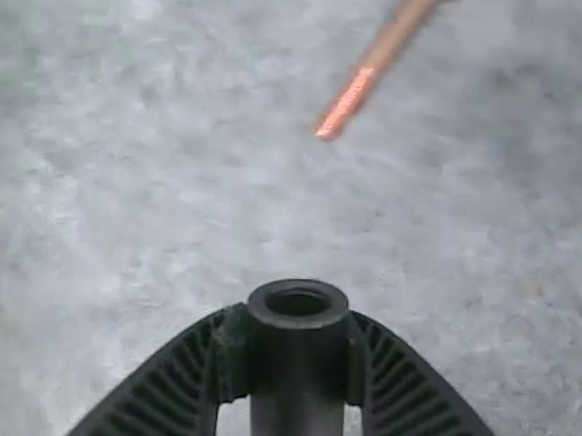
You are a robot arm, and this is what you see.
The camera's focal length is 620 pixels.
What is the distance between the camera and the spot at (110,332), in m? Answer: Its depth is about 0.252 m.
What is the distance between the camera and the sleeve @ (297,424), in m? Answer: Its depth is about 0.112 m.
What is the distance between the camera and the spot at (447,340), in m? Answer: Its depth is about 0.237 m.
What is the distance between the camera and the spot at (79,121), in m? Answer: Its depth is about 0.245 m.
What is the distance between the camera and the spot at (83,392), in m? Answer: Its depth is about 0.255 m.
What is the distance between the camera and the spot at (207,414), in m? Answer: Its depth is about 0.099 m.
